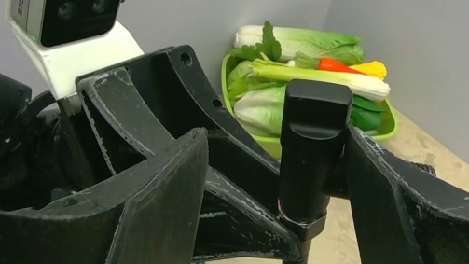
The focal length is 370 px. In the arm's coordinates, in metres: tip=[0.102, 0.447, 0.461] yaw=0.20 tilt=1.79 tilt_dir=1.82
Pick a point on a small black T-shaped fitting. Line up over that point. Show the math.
Small black T-shaped fitting: pixel (317, 110)
Where the gripper would land: (274, 134)
Error right in the picture ≈ 0.012 m
Error up in the picture ≈ -0.008 m, ignoring height (the point only appears above the landing spot because of the viewpoint)
Picture right, in the arm's axes = (cos(yaw), sin(yaw)) = (cos(0.20), sin(0.20)) = (0.980, 0.199)
Picture up, in the arm's axes = (-sin(yaw), cos(yaw)) = (-0.199, 0.980)
Move = error right · picture right + error up · picture up = 0.012 · (0.980, 0.199) + (-0.008) · (-0.199, 0.980) = (0.013, -0.005) m
Target = tip + move = (0.102, 0.447) + (0.013, -0.005) = (0.115, 0.442) m
Length of the move = √(0.013² + (-0.005)²) = 0.014 m
Lined up before the move (within 0.02 m)? 0.014 < 0.02, so yes
